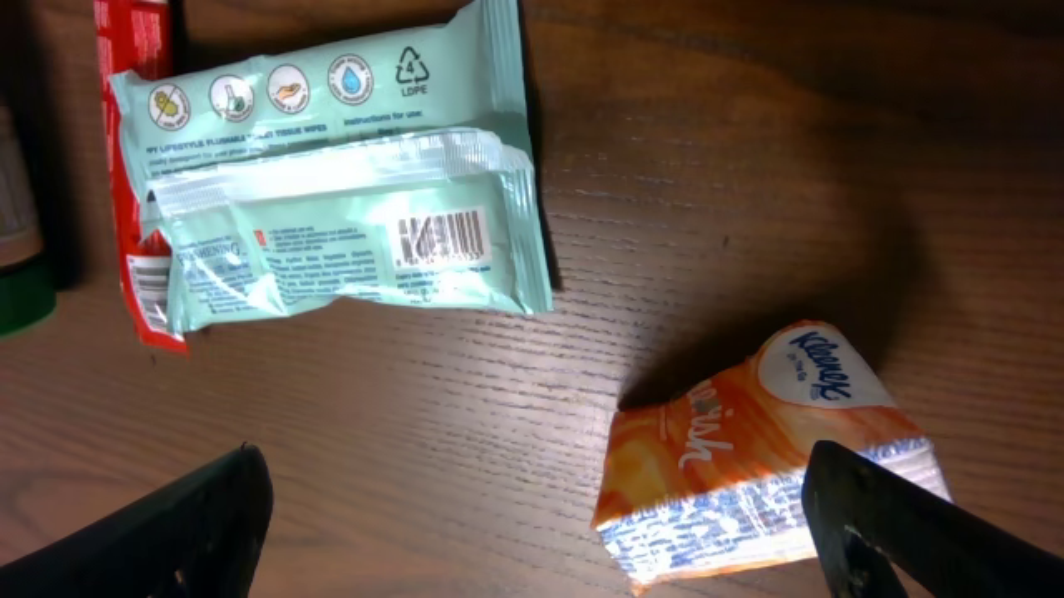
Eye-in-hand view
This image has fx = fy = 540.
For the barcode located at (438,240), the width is 1.5 centimeters.
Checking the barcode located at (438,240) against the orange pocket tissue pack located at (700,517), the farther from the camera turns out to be the barcode.
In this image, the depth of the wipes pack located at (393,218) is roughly 15.3 centimeters.
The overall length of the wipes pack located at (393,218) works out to 11.6 centimeters.
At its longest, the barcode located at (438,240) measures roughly 2.8 centimeters.
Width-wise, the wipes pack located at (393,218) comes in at 4.4 centimeters.
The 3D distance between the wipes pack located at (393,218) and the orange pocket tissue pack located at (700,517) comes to 11.0 centimeters.
